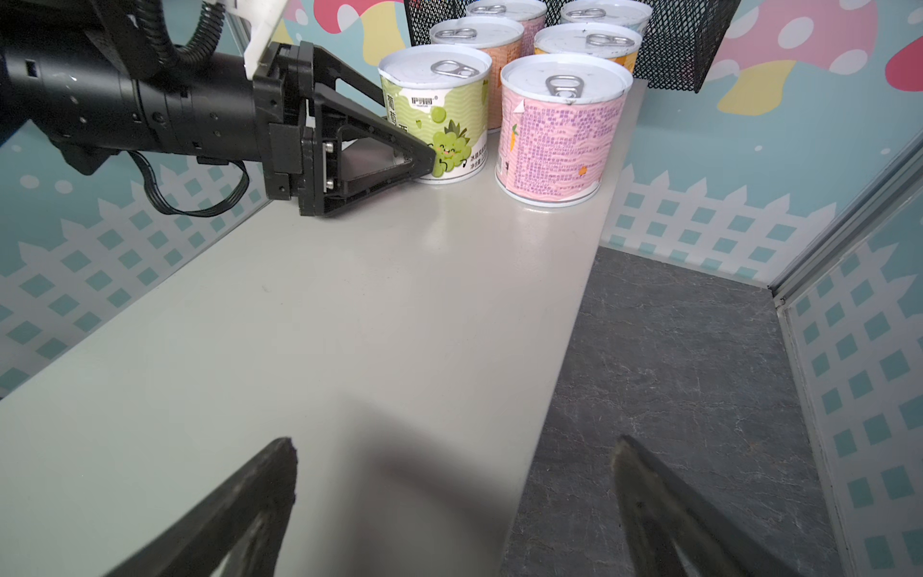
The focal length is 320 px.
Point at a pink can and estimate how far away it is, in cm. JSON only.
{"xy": [565, 93], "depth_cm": 17.7}
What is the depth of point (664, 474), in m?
0.075
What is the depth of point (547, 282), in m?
0.171
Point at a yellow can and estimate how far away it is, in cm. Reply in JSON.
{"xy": [597, 39], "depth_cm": 24.0}
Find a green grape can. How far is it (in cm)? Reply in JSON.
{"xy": [434, 77], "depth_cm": 20.3}
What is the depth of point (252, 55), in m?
0.158
